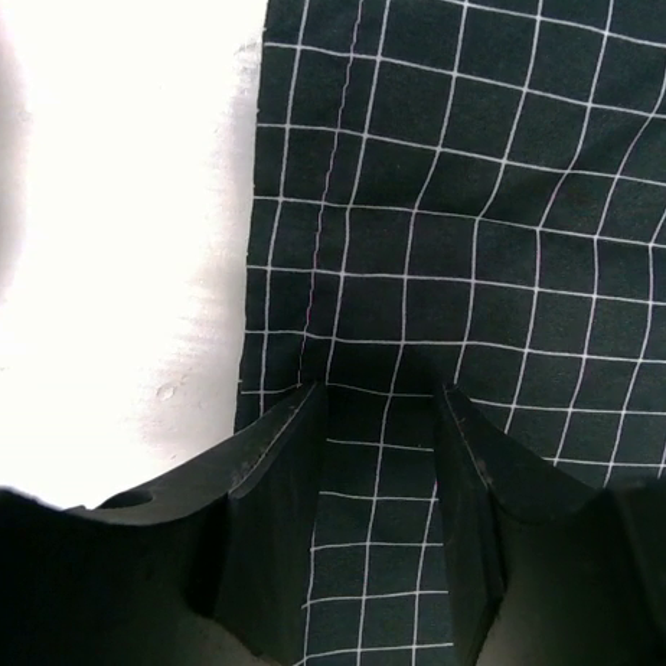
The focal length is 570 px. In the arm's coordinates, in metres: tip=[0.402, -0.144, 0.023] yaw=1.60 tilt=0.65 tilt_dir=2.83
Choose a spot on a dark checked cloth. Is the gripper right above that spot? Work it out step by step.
Dark checked cloth: at (568, 196)
Going straight down, the gripper lands at: (379, 393)
Offset right in the picture ≈ 0.048 m
Offset up in the picture ≈ 0.051 m
Picture right, in the arm's axes = (cos(yaw), sin(yaw)) = (cos(1.60), sin(1.60)) = (-0.029, 1.000)
Picture up, in the arm's axes = (-sin(yaw), cos(yaw)) = (-1.000, -0.029)
Move = offset right × picture right + offset up × picture up = 0.048 × (-0.029, 1.000) + 0.051 × (-1.000, -0.029) = (-0.052, 0.047) m
Goal = tip + move = (0.402, -0.144) + (-0.052, 0.047) = (0.350, -0.097) m
Length of the move = √((-0.052)² + 0.047²) = 0.070 m
Lined up (within 0.02 m)? 0.070 ≥ 0.02, so no
